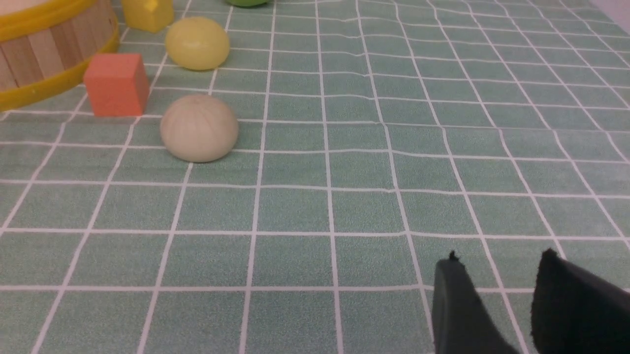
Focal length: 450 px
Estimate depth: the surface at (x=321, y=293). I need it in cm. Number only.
24.3

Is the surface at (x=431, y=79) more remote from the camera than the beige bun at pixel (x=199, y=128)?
Yes.

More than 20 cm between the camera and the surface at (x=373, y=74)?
Yes.

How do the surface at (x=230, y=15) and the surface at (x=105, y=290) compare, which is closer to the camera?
surface at (x=105, y=290)

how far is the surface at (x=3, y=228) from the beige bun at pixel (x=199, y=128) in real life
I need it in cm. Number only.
12.9

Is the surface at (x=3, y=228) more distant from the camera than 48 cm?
No.

